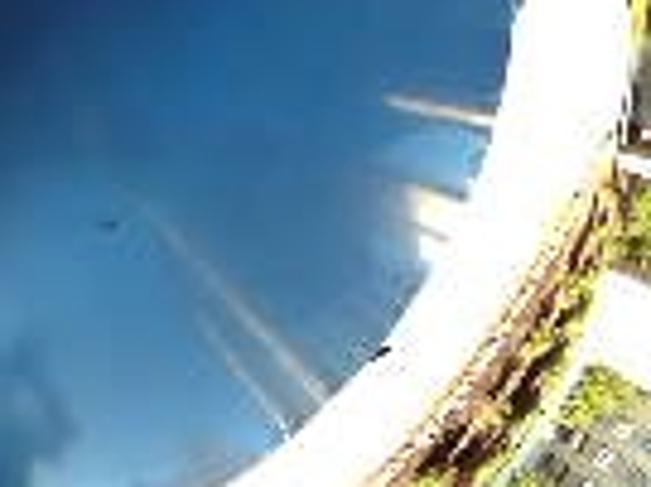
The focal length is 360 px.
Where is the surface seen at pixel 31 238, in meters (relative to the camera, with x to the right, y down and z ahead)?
(-0.105, 0.002, 0.103)

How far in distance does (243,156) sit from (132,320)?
0.300 feet

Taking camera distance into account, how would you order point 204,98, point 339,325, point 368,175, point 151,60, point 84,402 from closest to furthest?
point 151,60
point 204,98
point 84,402
point 368,175
point 339,325

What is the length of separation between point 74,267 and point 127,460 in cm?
15.3

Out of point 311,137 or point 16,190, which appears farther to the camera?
point 311,137

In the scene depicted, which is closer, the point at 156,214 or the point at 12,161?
the point at 12,161

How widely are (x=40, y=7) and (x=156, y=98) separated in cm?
5.4

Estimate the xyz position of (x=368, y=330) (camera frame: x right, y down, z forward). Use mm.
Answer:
(37, 70, 310)

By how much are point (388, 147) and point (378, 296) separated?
0.394 ft

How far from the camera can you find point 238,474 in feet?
0.973

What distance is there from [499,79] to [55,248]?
367 mm

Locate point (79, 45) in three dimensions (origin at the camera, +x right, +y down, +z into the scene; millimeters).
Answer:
(-77, -65, 88)

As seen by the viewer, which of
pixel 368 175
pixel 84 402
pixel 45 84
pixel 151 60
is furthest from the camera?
pixel 368 175

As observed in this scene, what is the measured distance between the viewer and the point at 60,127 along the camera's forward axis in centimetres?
9.5

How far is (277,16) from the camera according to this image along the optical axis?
137 mm

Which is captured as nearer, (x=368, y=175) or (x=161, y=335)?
(x=161, y=335)

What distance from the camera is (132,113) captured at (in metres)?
0.112

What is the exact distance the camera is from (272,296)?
0.208 meters

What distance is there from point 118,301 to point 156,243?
0.032 meters

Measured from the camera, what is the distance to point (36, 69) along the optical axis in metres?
0.081

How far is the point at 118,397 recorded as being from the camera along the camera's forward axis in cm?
16.6

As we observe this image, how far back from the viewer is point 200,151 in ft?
0.454

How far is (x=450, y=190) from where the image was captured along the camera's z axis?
0.312m
